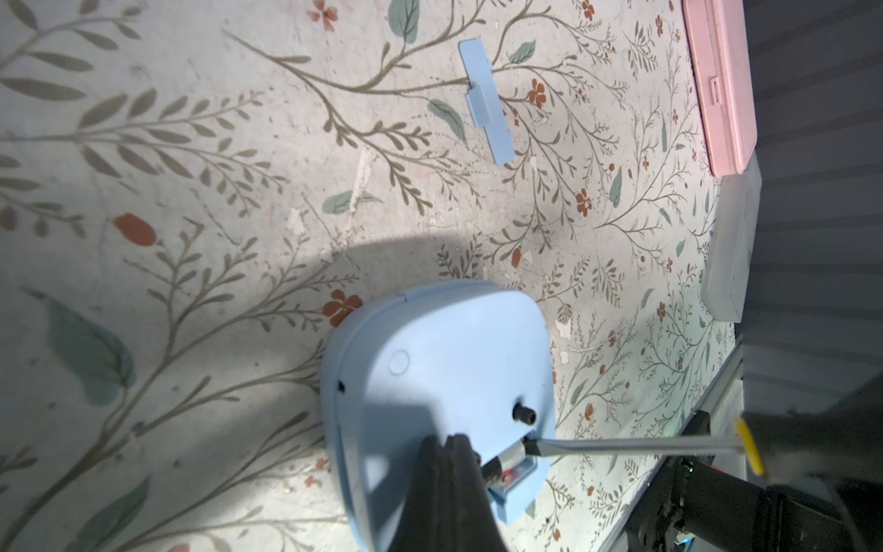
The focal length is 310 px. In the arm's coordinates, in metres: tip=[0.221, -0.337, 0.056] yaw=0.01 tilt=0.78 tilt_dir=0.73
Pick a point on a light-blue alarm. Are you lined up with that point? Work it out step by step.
Light-blue alarm: pixel (439, 364)
Going straight down, the gripper lands at: (380, 407)
Error right in the image ≈ -0.002 m
Error up in the image ≈ 0.025 m
Image right, in the arm's axes = (cos(yaw), sin(yaw)) = (cos(0.01), sin(0.01)) = (1.000, 0.010)
Image up, in the arm's axes = (-sin(yaw), cos(yaw)) = (-0.010, 1.000)
Move = error right · image right + error up · image up = -0.002 · (1.000, 0.010) + 0.025 · (-0.010, 1.000) = (-0.002, 0.025) m
Goal = tip + move = (0.221, -0.337) + (-0.002, 0.025) = (0.219, -0.312) m
Distance to move = √((-0.002)² + 0.025²) = 0.025 m
Lined up (within 0.02 m)? 0.025 ≥ 0.02, so no
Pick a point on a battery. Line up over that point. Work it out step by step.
Battery: pixel (507, 462)
Going straight down, the gripper lands at: (380, 407)
Error right in the image ≈ 0.031 m
Error up in the image ≈ -0.013 m
Image right, in the arm's axes = (cos(yaw), sin(yaw)) = (cos(0.01), sin(0.01)) = (1.000, 0.010)
Image up, in the arm's axes = (-sin(yaw), cos(yaw)) = (-0.010, 1.000)
Move = error right · image right + error up · image up = 0.031 · (1.000, 0.010) + (-0.013) · (-0.010, 1.000) = (0.031, -0.013) m
Goal = tip + move = (0.221, -0.337) + (0.031, -0.013) = (0.252, -0.350) m
Distance to move = √(0.031² + (-0.013)²) = 0.034 m
Lined up before the move (within 0.02 m)? 0.034 ≥ 0.02, so no
